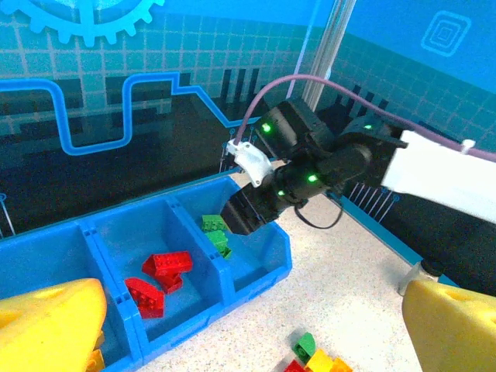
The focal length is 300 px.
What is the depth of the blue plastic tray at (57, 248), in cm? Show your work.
Real size ≈ 25.5 cm
Edge pixels: (125, 204), (168, 350)
Apparent size = √((168 - 125)² + (350 - 204)²) = 152 px
Depth = focal length × real size / apparent size = 300 × 25.5 / 152 = 50.3 cm
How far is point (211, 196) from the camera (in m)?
0.672
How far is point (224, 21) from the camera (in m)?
0.609
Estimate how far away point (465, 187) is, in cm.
29.6
